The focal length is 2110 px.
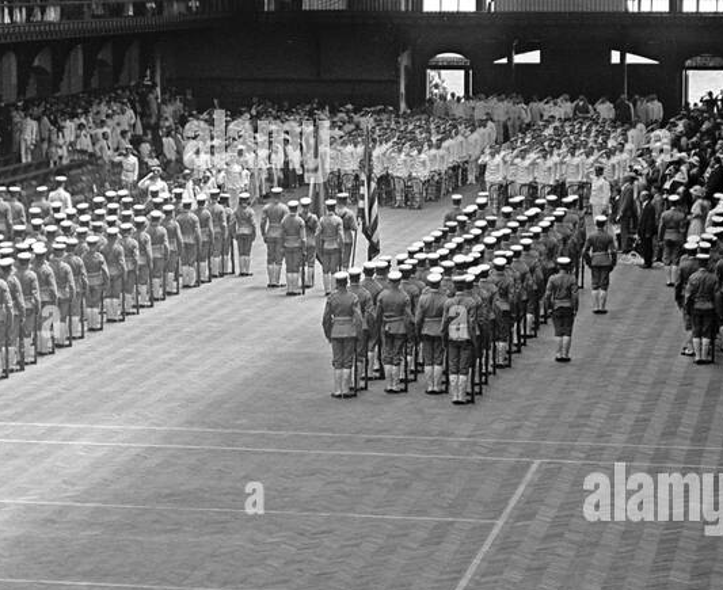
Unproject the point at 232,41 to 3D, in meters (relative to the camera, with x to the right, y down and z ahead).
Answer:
(-4.29, -8.45, 69.90)

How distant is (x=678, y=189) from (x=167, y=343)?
13.7m

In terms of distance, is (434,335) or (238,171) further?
(238,171)

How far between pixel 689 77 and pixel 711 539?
162ft

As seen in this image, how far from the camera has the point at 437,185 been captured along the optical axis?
51.3 metres

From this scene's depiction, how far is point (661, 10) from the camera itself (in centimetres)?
6706

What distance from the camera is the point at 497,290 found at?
1123 inches

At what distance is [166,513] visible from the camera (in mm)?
20752

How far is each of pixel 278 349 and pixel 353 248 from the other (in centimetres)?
675

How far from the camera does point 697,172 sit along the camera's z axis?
44.5 m

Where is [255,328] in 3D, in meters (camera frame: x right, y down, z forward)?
(-1.63, 0.52, 32.51)

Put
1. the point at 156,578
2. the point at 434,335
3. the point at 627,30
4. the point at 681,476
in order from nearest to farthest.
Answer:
the point at 156,578 < the point at 681,476 < the point at 434,335 < the point at 627,30

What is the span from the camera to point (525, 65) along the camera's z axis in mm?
68231

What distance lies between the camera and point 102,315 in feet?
106

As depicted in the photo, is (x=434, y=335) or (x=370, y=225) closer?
(x=434, y=335)

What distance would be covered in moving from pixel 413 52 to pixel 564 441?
4544 cm

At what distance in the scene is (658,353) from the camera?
30589mm

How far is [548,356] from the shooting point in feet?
99.8

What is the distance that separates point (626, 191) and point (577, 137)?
7.77 metres

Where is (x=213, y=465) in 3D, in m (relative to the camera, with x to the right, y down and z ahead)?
(-1.60, 1.85, 22.87)

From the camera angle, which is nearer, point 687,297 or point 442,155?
point 687,297

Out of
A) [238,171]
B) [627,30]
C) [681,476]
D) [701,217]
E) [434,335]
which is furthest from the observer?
[627,30]

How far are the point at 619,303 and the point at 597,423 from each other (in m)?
10.4
